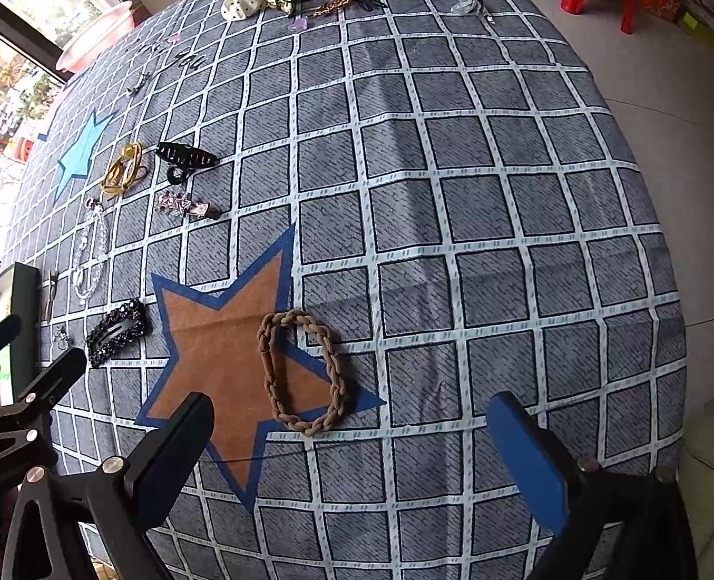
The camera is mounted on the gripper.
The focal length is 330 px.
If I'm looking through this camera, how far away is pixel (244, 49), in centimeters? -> Roughly 21.6 centimeters.
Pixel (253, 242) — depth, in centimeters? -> Roughly 17.6 centimeters.
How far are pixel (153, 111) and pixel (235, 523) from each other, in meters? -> Roughly 0.340 meters.
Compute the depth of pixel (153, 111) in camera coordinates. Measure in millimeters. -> Roughly 225 millimeters.
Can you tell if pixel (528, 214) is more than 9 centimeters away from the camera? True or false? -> True.
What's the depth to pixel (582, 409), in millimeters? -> Roughly 127 millimeters.
